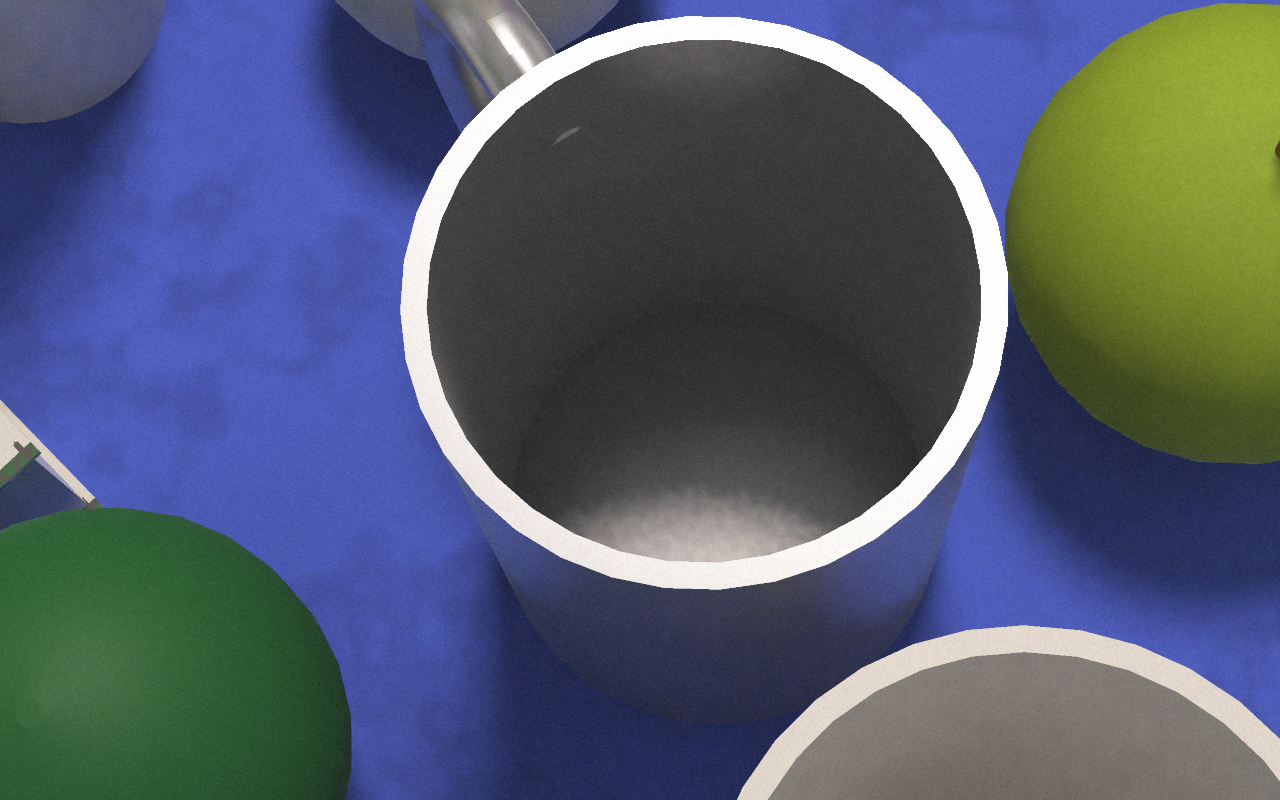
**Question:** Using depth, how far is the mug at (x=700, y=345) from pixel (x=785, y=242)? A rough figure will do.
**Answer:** roughly 34 millimetres

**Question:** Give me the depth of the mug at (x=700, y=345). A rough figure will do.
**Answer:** roughly 348 millimetres

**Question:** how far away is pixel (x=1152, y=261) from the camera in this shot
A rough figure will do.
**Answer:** roughly 294 millimetres

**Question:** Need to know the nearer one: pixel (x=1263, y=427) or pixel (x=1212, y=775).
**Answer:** pixel (x=1212, y=775)

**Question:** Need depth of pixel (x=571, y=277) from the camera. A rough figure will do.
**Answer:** roughly 318 millimetres

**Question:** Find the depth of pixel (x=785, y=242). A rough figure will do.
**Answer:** roughly 319 millimetres

